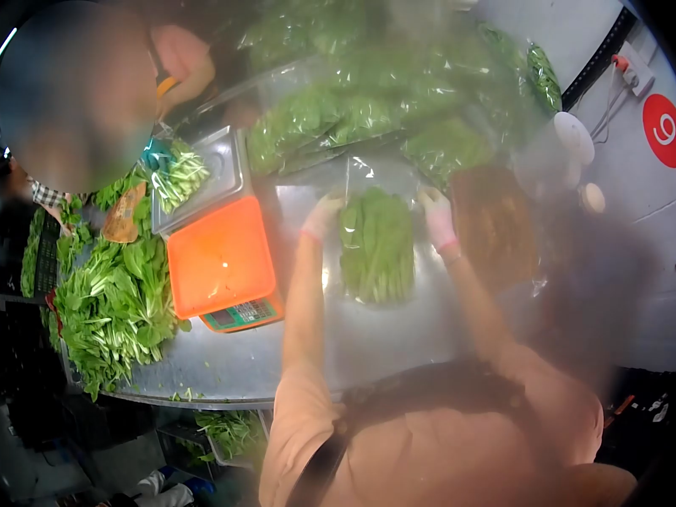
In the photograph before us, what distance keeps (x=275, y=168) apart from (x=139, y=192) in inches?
23.74

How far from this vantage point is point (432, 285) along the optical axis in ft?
2.002

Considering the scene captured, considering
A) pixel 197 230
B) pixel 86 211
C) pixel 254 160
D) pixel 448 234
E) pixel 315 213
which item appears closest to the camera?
pixel 448 234

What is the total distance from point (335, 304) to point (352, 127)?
0.419 metres

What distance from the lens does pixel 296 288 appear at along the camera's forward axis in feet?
1.511

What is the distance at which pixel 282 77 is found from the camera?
721 millimetres

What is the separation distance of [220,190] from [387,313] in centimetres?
51.3

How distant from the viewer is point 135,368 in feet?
2.101

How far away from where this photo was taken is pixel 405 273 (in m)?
0.531

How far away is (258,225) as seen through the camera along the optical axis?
0.540 metres

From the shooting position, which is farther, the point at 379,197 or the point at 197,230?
the point at 197,230

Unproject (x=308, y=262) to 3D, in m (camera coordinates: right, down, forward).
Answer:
(-0.056, 0.017, 0.485)

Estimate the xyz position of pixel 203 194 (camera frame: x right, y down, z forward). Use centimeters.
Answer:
(-35.9, -16.0, 62.1)

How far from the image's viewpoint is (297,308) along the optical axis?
17.28 inches

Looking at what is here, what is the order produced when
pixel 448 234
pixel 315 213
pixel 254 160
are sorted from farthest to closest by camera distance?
pixel 254 160 > pixel 315 213 > pixel 448 234

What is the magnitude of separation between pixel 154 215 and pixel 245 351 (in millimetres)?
473

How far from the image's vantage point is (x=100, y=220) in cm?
82.7

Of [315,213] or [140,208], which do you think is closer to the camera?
[315,213]

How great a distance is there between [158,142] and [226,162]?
0.225 m

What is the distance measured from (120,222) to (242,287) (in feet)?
2.128

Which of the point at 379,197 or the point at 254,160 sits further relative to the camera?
the point at 254,160

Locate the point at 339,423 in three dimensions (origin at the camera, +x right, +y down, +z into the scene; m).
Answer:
(0.006, 0.194, 0.253)

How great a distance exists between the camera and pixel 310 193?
70.1 centimetres
